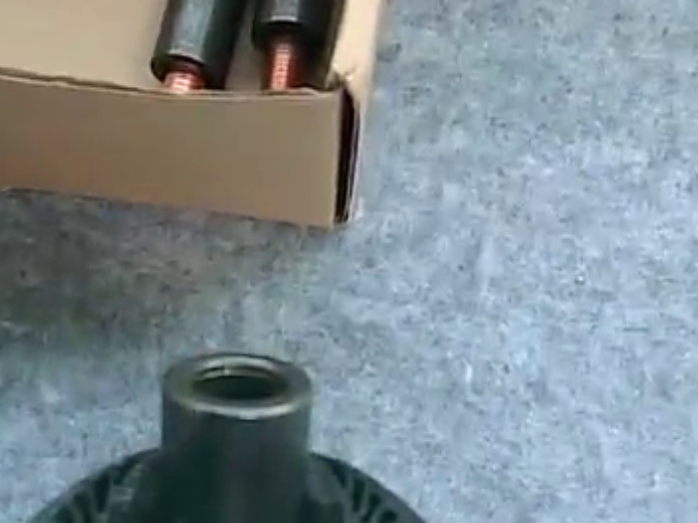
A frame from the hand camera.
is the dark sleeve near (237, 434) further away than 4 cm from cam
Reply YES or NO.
YES
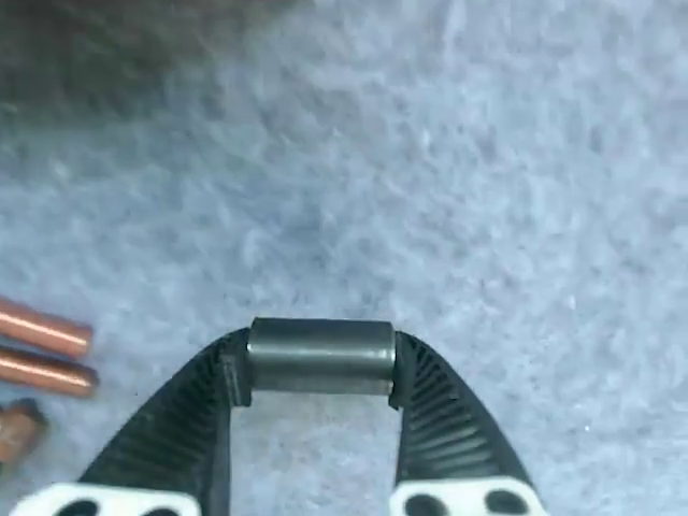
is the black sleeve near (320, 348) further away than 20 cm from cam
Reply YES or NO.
NO
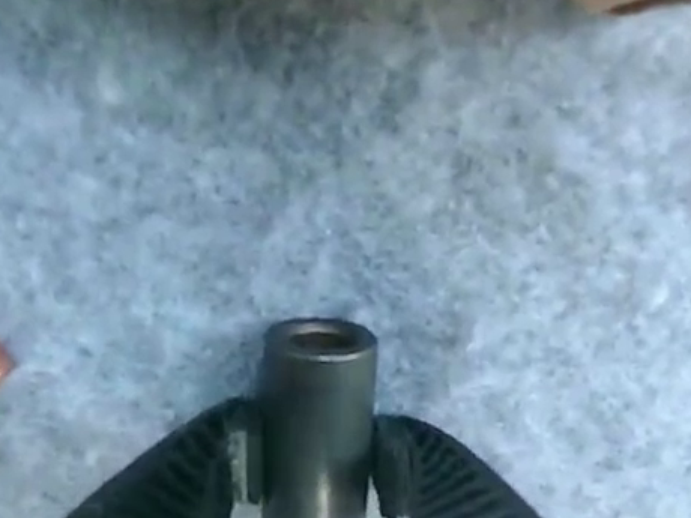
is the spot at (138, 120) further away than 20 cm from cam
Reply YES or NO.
NO
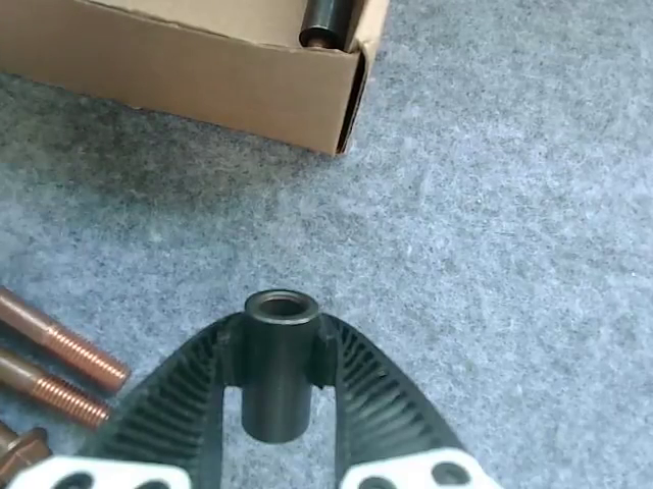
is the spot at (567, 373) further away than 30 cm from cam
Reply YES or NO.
NO
